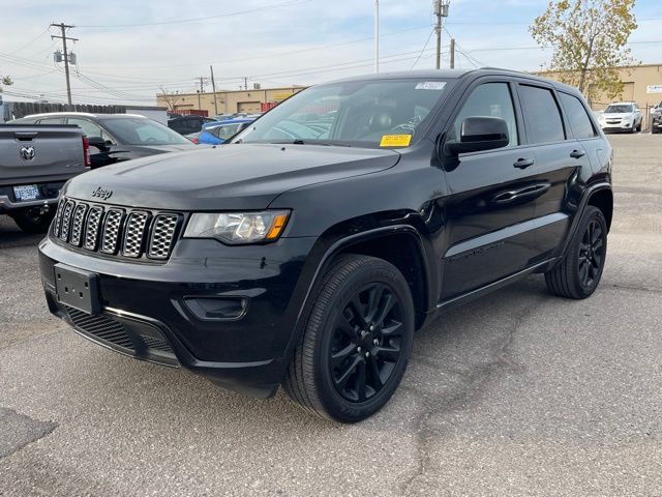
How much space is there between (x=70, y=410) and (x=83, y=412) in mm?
75

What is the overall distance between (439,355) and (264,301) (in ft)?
5.56

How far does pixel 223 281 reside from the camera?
243 cm

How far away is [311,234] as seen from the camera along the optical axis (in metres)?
2.55

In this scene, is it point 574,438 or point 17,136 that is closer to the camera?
point 574,438

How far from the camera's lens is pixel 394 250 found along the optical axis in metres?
3.14

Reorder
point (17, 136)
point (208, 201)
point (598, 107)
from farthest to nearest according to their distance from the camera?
point (598, 107) > point (17, 136) > point (208, 201)

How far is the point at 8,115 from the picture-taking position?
25391 millimetres

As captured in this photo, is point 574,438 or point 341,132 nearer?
point 574,438

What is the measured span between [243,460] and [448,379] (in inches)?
52.1

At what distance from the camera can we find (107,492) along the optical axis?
7.93 feet

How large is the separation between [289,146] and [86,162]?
177 inches

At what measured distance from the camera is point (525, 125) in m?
4.21

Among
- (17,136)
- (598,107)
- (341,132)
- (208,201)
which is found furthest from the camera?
(598,107)

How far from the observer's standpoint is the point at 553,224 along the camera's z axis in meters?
4.38

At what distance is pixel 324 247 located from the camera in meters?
2.61

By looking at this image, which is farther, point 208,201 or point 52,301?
point 52,301

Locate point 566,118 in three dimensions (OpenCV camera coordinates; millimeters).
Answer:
(1821, -1005, 4781)

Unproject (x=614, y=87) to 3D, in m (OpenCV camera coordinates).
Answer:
(16.86, -9.55, 36.69)

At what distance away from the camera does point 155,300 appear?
8.15 ft

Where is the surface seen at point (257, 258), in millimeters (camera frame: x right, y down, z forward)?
(-294, 39, 2455)

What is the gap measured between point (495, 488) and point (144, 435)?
156 cm

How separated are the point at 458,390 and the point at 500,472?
2.53 ft
